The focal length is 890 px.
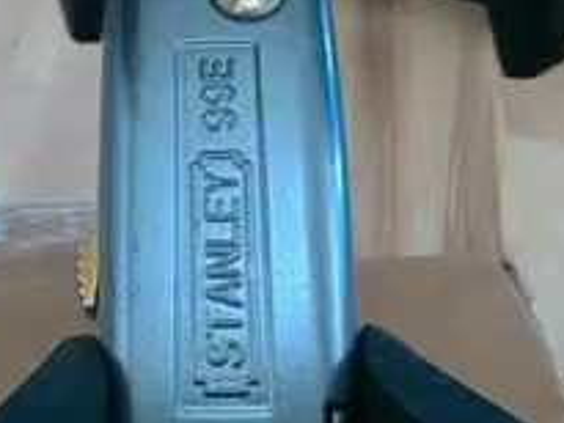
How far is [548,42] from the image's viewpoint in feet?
0.385

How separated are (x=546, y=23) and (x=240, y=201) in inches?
1.77

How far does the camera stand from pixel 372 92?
47.0 cm

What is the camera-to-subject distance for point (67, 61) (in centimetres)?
42.9

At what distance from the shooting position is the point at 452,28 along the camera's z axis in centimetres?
52.0

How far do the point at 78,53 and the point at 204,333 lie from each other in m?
0.361

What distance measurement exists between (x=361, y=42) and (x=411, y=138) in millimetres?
70

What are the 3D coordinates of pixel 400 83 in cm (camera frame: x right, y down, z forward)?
(5.9, -6.6, 47.9)

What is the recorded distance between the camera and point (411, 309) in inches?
10.20

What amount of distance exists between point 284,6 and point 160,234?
0.110ft

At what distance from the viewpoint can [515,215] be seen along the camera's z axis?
1.435 feet

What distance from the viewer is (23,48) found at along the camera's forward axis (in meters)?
0.429

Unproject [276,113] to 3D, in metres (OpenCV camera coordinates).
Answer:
(-0.001, -0.012, 0.109)

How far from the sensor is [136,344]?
0.323 feet

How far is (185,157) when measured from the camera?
0.106 m

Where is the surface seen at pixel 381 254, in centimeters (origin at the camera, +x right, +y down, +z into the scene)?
(4.1, 1.9, 40.2)
